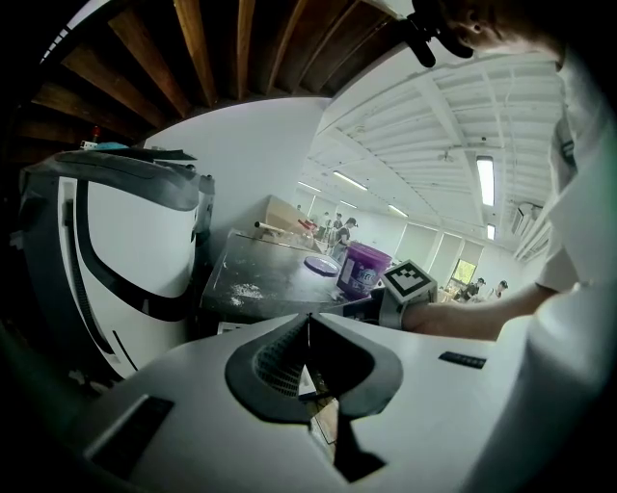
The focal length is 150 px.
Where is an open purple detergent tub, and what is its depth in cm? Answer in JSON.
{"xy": [363, 268], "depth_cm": 44.4}
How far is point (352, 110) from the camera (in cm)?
127.9
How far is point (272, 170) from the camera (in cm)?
144.0
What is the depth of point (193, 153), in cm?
104.8
